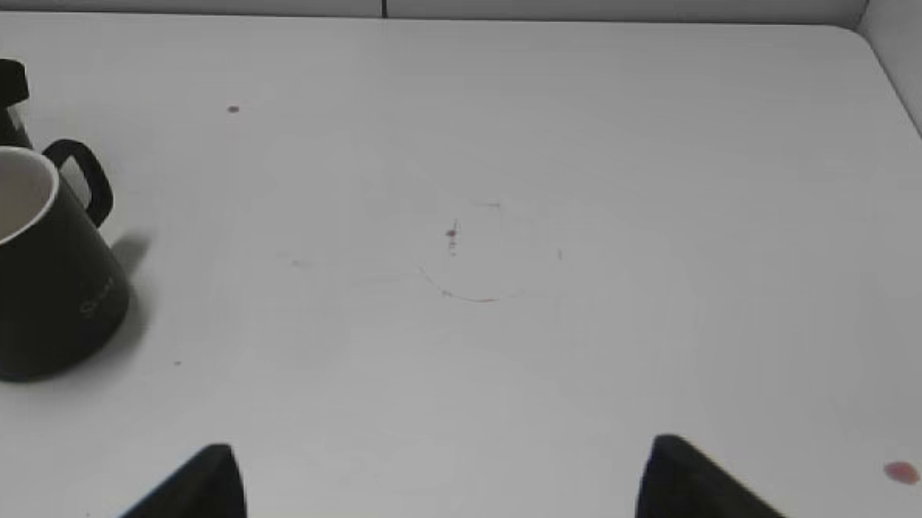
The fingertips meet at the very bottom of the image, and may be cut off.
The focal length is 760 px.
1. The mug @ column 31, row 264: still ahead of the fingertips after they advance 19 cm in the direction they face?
Yep
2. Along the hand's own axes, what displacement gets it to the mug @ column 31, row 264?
7.3 in to the left / 1.5 in down / 9.4 in forward
